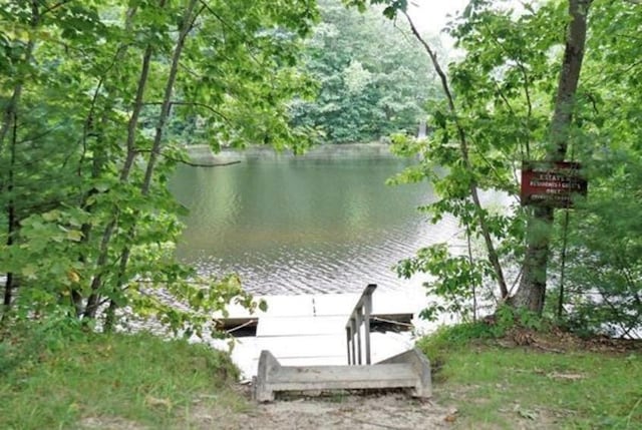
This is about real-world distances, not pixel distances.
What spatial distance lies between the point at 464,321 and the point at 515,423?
283 cm

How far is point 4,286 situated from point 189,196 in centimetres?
1923

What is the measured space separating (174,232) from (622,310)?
397 cm

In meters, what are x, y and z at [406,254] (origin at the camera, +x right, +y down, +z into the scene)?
(2.34, 1.07, 14.56)

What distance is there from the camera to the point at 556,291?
4707 millimetres

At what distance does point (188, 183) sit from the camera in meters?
26.9

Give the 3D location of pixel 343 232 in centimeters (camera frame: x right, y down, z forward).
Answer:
(72, 54, 1702)

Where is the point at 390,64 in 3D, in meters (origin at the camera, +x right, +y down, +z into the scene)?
(5.08, -10.97, 38.88)

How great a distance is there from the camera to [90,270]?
11.7 feet

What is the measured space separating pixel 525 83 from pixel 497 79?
26cm

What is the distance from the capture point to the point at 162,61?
211 inches

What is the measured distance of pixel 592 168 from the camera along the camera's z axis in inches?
161

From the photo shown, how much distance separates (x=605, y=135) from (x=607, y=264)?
101cm

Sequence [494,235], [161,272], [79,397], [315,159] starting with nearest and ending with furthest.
[79,397] < [161,272] < [494,235] < [315,159]

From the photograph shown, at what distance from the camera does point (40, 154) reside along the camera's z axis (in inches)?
144

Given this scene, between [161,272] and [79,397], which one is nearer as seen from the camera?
[79,397]

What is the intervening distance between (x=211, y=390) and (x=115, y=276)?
1467mm

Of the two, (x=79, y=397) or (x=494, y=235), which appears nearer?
(x=79, y=397)

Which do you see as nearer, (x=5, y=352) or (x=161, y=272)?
(x=5, y=352)

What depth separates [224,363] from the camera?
4.16 m

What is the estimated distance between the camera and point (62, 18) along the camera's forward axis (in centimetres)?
342

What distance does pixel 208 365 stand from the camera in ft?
12.2

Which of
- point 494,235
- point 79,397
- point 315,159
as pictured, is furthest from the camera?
point 315,159
